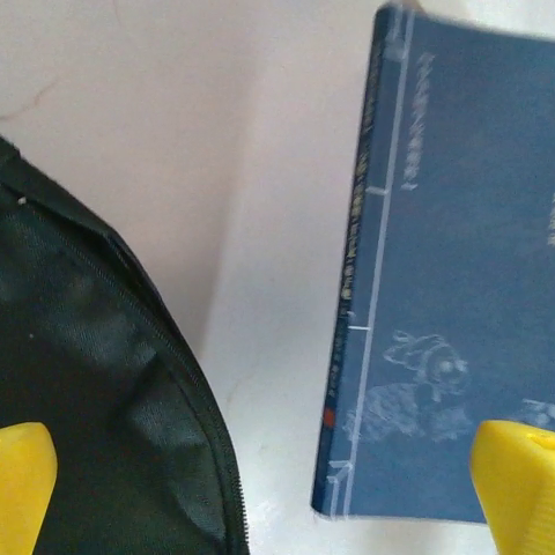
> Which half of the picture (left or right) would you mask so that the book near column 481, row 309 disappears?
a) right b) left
a) right
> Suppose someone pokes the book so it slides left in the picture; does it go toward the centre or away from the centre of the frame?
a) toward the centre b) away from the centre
a) toward the centre
